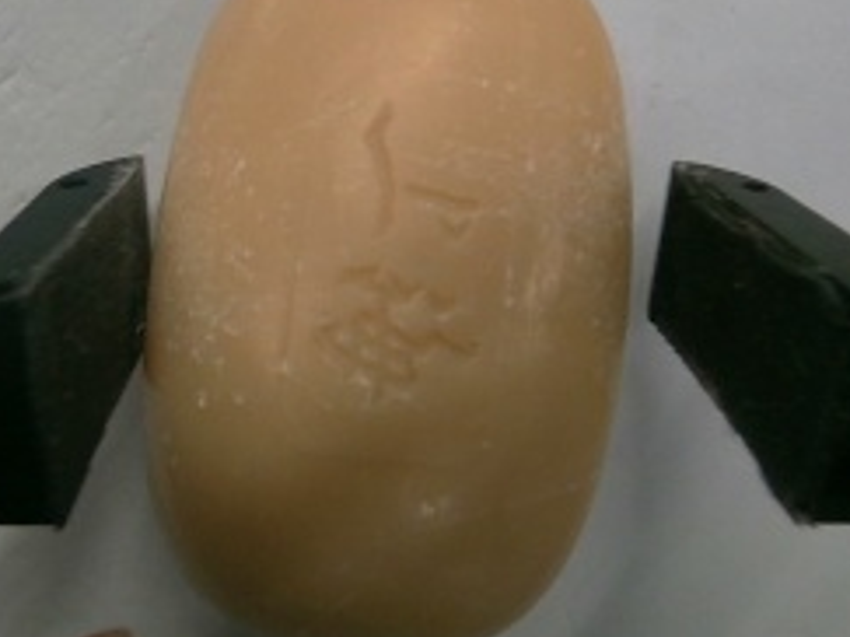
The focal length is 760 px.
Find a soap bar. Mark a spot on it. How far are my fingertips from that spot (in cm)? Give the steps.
Where the fingertips would meet: pixel (390, 195), depth ≈ 10.8 cm
Soap bar: pixel (393, 271), depth ≈ 7.5 cm
Forward = object depth - fingertip depth = 7.5 - 10.8 = -3.3 cm
Right of the fingertips ≈ -0.1 cm
Down from the fingertips ≈ 0.9 cm
Distance = √(forward² + right² + down²) = √((-3.3)² + (-0.1)² + 0.9²) = 3.4 cm
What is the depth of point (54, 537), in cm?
10.5
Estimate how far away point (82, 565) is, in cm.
10.5
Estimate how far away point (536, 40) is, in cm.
8.4
